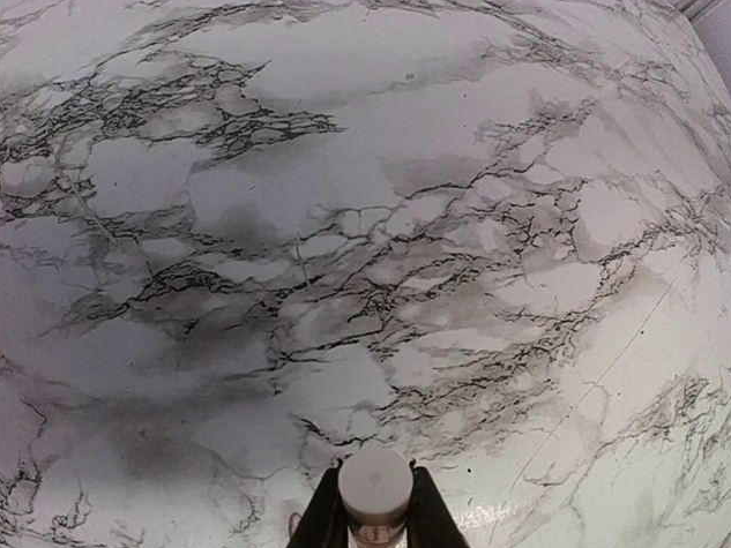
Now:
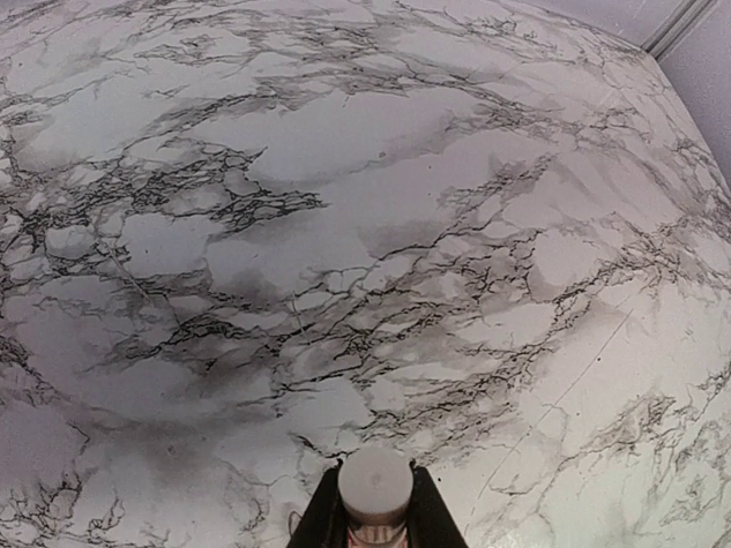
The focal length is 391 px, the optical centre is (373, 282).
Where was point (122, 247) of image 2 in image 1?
[87, 180]
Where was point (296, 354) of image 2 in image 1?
[299, 314]
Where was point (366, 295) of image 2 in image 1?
[389, 242]
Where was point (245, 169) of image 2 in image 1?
[242, 84]
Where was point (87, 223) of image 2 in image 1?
[47, 153]
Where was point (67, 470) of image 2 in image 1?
[24, 457]
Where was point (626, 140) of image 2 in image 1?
[666, 96]
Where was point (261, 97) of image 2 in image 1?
[265, 7]
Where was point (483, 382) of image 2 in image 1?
[523, 354]
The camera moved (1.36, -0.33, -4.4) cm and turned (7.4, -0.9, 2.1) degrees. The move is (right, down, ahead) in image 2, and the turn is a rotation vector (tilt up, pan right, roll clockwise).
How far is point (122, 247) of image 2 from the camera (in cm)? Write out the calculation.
In image 1: (87, 180)
Lens distortion: too large to triangulate
Depth ≈ 19.6 cm
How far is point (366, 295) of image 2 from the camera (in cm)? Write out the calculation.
In image 1: (389, 242)
Lens distortion: small
Without the rotation = (389, 242) rotated by (-7.4, 0.9, -2.1) degrees = (395, 292)
Shift in x = 395 - 366 = 29 px
Pixels from centre = 395 - 373 = 22 px
Depth = (focal length * move right - pixels from centre * move ahead) / shift = (391 * 1.36 - 22 * (-4.4)) / 29 = (531.76 - (-96.8)) / 29 = 628.56 / 29 = 21.7 cm
